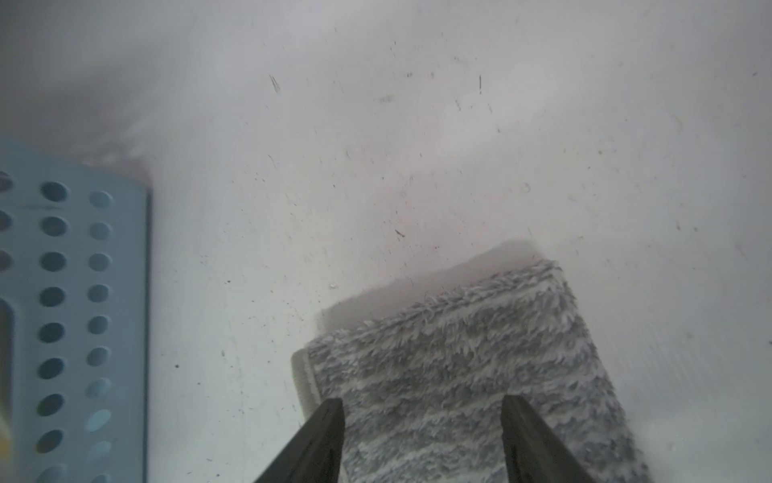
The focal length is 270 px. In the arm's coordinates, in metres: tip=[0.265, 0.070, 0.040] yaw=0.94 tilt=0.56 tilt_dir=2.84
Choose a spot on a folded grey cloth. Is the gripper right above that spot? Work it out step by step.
Folded grey cloth: pixel (459, 356)
Where the gripper would land: (410, 376)
Error right in the picture ≈ 0.021 m
Error up in the picture ≈ 0.009 m
Picture right, in the arm's axes = (cos(yaw), sin(yaw)) = (cos(0.94), sin(0.94)) = (0.590, 0.808)
Picture up, in the arm's axes = (-sin(yaw), cos(yaw)) = (-0.808, 0.590)
Move = error right × picture right + error up × picture up = 0.021 × (0.590, 0.808) + 0.009 × (-0.808, 0.590) = (0.005, 0.022) m
New position = tip + move = (0.265, 0.070) + (0.005, 0.022) = (0.270, 0.092) m
Length of the move = √(0.005² + 0.022²) = 0.023 m
Lined up (within 0.02 m)? 0.023 ≥ 0.02, so no
